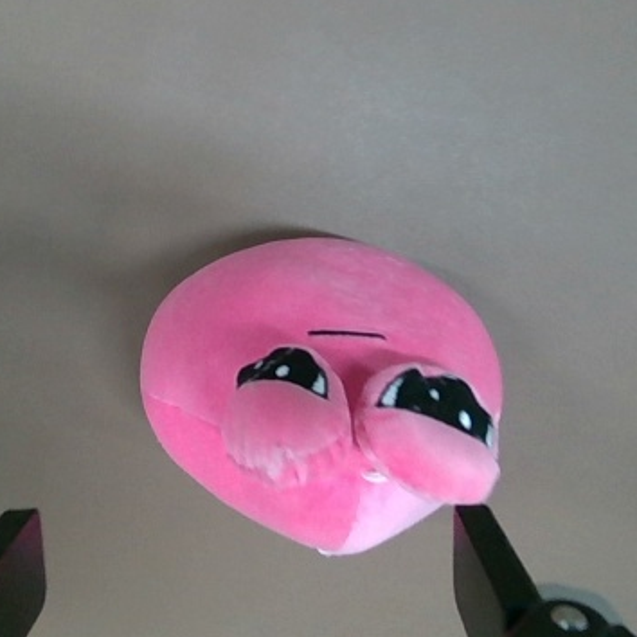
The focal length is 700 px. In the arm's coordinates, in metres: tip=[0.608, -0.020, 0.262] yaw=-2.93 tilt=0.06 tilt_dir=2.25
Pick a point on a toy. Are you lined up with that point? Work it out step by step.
Toy: pixel (321, 384)
Where the gripper would land: (256, 398)
Offset right in the picture ≈ 0.023 m
Offset up in the picture ≈ 0.002 m
Picture right, in the arm's axes = (cos(yaw), sin(yaw)) = (cos(-2.93), sin(-2.93)) = (-0.978, -0.210)
Picture up, in the arm's axes = (-sin(yaw), cos(yaw)) = (0.210, -0.978)
Move = offset right × picture right + offset up × picture up = 0.023 × (-0.978, -0.210) + 0.002 × (0.210, -0.978) = (-0.022, -0.007) m
Target = tip + move = (0.608, -0.020) + (-0.022, -0.007) = (0.586, -0.027) m
Length of the move = √((-0.022)² + (-0.007)²) = 0.023 m
Lined up (within 0.02 m)? 0.023 ≥ 0.02, so no
